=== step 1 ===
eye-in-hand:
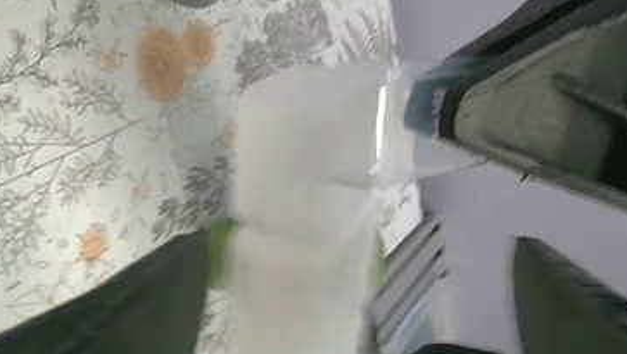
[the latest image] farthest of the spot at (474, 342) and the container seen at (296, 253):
The spot at (474, 342)
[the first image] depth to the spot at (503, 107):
17cm
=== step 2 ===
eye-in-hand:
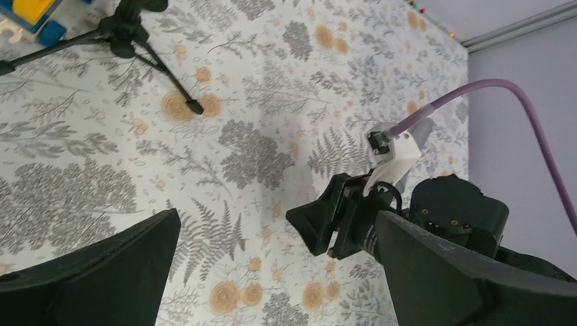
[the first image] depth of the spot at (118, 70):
43cm
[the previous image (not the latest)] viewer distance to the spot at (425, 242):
83cm
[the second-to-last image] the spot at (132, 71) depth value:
43cm
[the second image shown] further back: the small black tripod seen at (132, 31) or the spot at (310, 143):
The spot at (310, 143)
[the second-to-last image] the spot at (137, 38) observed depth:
44cm
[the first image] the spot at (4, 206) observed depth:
36cm
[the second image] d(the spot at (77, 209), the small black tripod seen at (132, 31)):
18cm
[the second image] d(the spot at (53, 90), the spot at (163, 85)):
11cm
